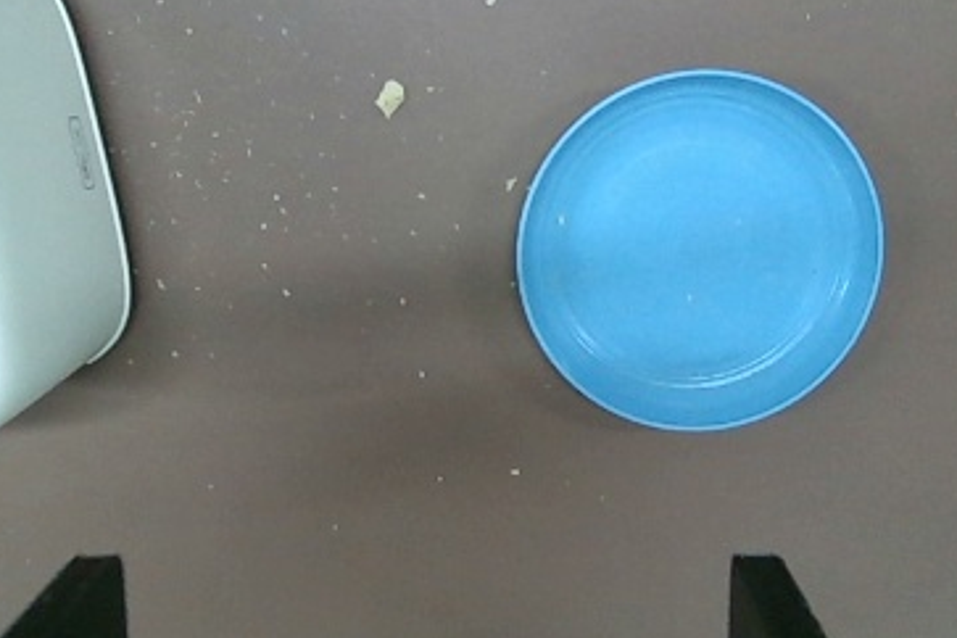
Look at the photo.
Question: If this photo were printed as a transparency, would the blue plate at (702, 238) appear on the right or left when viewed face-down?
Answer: left

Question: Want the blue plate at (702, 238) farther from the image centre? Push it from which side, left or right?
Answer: left

